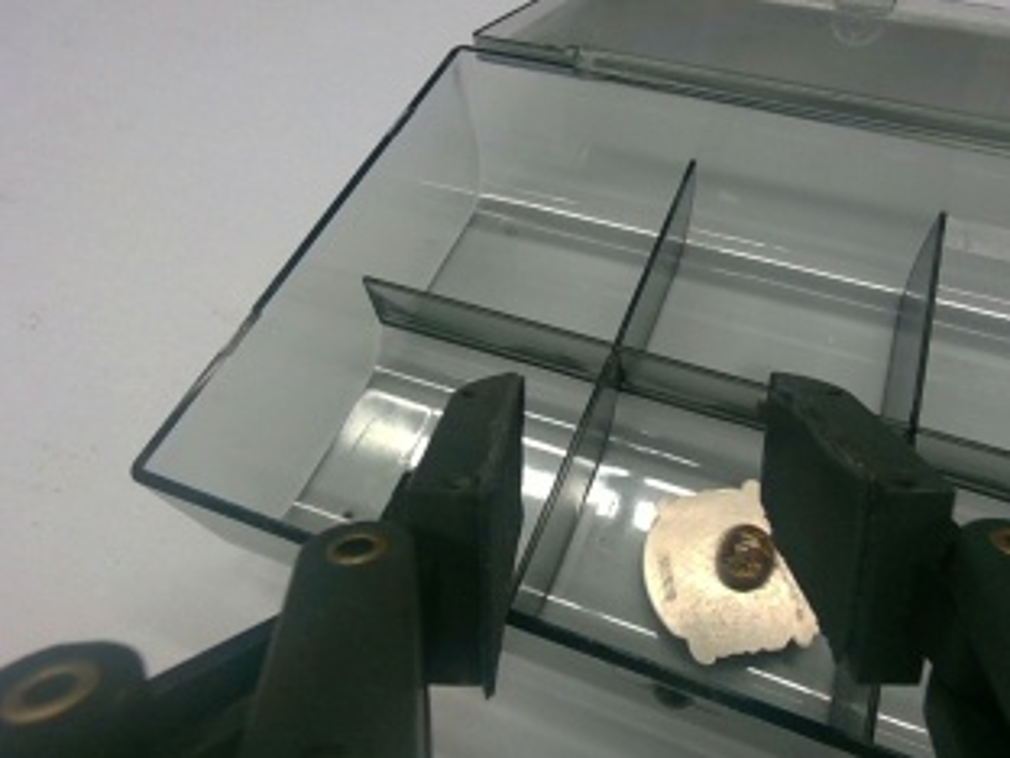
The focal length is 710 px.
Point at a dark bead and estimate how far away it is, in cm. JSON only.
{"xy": [752, 555], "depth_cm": 14.0}
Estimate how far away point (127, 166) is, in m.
0.223
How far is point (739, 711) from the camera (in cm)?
8.9
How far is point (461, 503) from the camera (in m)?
0.068
